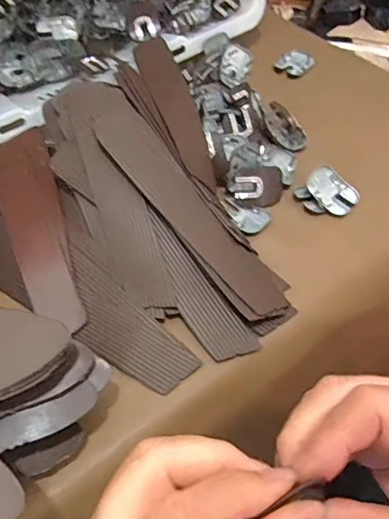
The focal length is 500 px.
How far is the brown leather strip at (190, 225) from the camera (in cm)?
34.2
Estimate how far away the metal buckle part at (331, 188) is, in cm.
38.2
